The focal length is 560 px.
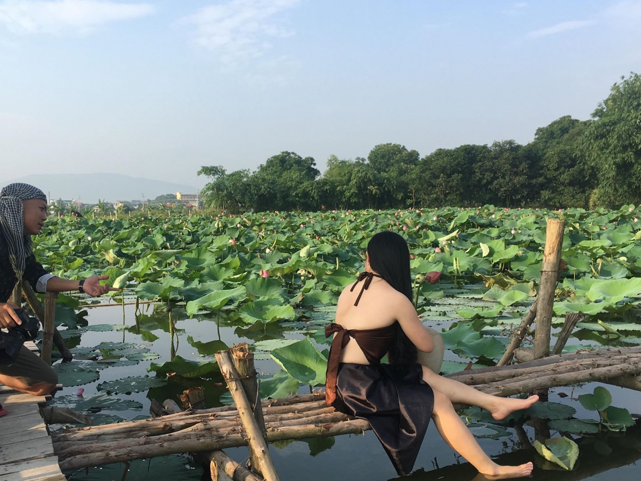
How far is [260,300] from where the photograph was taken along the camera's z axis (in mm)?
4574

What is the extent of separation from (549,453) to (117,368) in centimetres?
284

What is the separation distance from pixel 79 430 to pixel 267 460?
843mm

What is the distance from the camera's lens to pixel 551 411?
3.05 metres

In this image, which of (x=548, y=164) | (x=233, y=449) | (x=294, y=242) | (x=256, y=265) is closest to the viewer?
(x=233, y=449)

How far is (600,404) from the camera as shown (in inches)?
115

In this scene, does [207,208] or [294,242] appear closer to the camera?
[294,242]

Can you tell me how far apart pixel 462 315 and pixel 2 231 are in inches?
120

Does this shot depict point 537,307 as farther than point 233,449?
Yes

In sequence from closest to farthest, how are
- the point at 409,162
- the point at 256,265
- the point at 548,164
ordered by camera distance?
the point at 256,265, the point at 548,164, the point at 409,162

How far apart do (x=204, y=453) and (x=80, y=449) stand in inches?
20.3

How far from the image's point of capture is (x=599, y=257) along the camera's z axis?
283 inches

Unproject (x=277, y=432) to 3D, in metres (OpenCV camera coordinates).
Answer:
(-0.16, 0.73, 2.10)

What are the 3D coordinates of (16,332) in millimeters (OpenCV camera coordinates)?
(-1326, 402, 2360)

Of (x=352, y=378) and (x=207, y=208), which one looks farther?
(x=207, y=208)

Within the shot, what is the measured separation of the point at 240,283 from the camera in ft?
18.3

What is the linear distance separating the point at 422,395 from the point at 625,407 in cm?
173

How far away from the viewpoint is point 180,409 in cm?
270

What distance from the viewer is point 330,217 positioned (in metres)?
16.1

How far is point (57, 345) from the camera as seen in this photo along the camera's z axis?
3.91 meters

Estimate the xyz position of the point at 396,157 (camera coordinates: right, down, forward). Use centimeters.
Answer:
(756, -837, 5673)

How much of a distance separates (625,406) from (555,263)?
0.97m

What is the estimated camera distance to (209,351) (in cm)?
411
